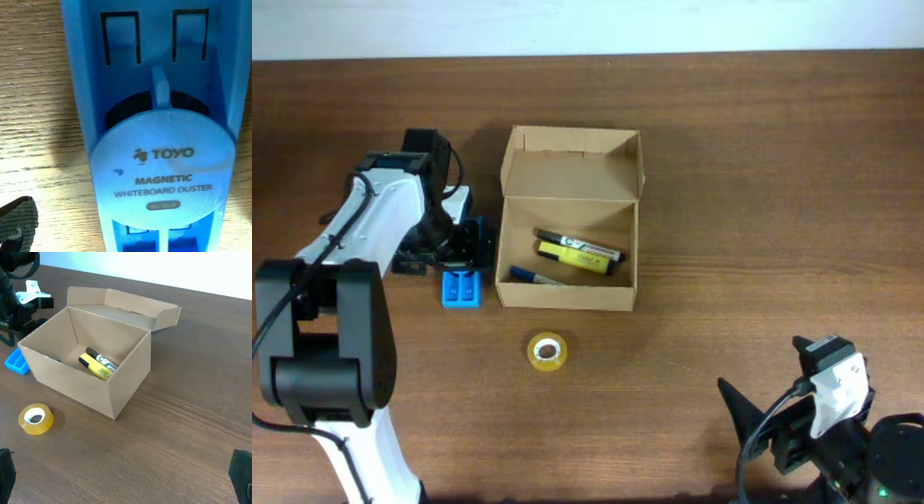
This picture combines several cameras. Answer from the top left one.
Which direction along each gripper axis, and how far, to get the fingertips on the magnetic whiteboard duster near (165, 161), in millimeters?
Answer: right by 6, up by 27 and back by 6
